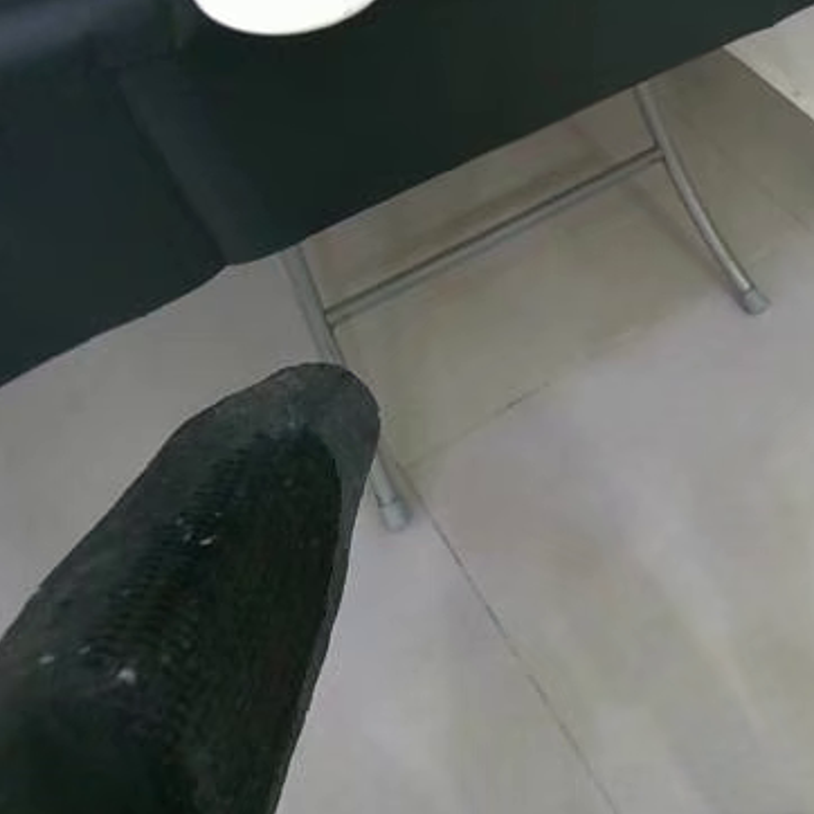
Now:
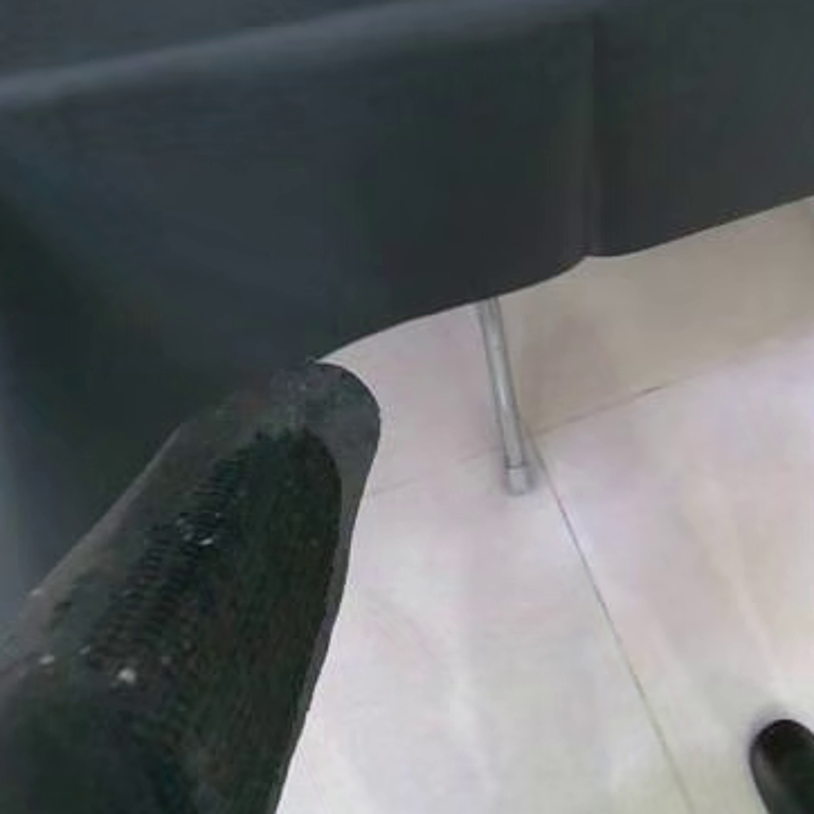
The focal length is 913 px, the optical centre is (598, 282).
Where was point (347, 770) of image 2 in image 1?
out of view
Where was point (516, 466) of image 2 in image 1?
[388, 503]
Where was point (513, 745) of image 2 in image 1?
[426, 778]
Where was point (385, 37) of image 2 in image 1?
out of view
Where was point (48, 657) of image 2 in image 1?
on the gripper
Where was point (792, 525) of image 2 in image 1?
[669, 503]
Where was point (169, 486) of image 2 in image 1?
on the gripper
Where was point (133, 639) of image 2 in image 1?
on the gripper
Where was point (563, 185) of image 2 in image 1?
[170, 210]
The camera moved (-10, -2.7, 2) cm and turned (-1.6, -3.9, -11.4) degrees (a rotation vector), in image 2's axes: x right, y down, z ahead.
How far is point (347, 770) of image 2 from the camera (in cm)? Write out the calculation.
In image 1: out of view, so can't triangulate
Depth by eye: about 76.5 cm
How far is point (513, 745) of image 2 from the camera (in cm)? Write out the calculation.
In image 1: (426, 778)
Lens distortion: small
Without the rotation = (426, 778) rotated by (1.6, 3.9, 11.4) degrees = (402, 703)
Parallax in x = 402 - 513 = -111 px
Pixels from centre = 402 - 598 = -196 px
Depth = (focal length * move right - pixels from centre * move ahead) / parallax = (913 * (-10) - (-196) * 2) / (-111) = (-9130 - (-392)) / (-111) = -8738 / (-111) = 78.7 cm
